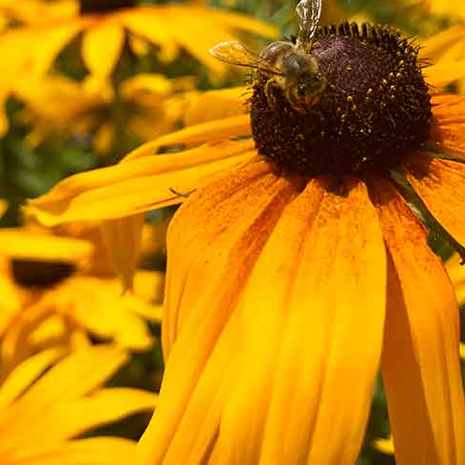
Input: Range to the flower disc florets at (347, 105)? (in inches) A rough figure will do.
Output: 8 inches
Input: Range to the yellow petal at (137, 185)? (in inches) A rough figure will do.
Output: 8 inches
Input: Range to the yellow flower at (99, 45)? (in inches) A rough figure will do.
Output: 12 inches
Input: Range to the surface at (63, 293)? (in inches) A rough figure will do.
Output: 11 inches
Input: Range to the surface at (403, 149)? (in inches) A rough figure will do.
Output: 8 inches
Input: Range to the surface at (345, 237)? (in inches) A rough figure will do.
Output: 7 inches
